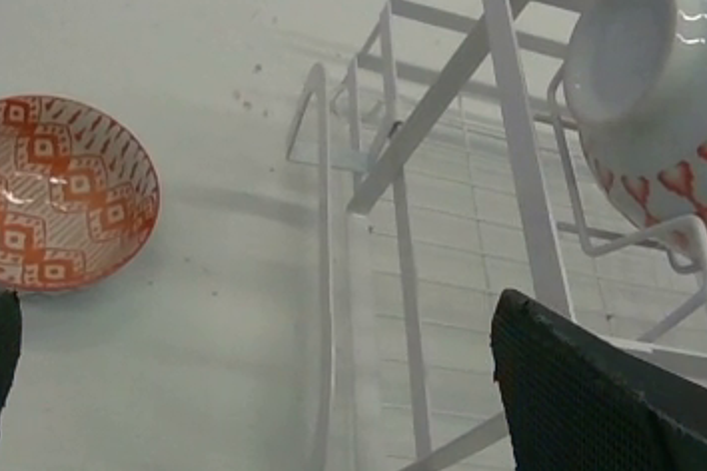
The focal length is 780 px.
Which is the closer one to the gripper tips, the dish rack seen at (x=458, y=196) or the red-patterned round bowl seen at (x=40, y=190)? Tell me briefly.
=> It's the red-patterned round bowl that's closer.
